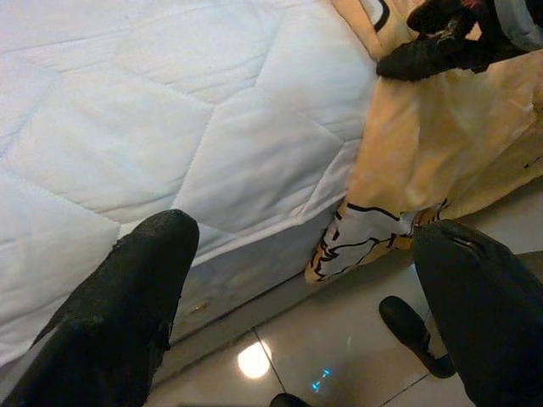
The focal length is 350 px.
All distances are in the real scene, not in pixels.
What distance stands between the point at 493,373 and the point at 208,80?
0.789 ft

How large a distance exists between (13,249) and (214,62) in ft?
0.613

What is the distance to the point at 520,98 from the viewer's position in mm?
334

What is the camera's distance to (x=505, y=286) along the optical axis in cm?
6.6

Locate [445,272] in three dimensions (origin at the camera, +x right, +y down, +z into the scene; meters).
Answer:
(0.041, 0.016, 0.083)

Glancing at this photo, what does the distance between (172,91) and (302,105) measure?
0.313 ft

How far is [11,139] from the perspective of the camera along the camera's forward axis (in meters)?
0.233

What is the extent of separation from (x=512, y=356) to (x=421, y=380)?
0.755 metres

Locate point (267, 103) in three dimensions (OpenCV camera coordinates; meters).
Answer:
(-0.006, -0.076, 0.251)

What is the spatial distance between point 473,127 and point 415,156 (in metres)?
0.071

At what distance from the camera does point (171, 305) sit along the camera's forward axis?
8.1 cm

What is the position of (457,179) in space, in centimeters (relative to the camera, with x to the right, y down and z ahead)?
(19.2, -2.9, 35.9)

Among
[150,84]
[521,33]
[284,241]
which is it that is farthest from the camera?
[284,241]

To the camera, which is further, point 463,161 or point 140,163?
point 463,161

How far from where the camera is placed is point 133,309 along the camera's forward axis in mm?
64

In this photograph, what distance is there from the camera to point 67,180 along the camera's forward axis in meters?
0.230

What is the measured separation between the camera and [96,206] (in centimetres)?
23.2

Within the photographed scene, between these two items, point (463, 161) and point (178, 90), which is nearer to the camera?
point (178, 90)

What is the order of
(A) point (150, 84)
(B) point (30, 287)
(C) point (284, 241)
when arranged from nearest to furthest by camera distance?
(B) point (30, 287)
(A) point (150, 84)
(C) point (284, 241)

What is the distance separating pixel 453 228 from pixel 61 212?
23.5cm

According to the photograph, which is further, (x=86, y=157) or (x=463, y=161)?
(x=463, y=161)

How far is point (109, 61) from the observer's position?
25.4 centimetres

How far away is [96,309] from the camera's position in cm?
5.9
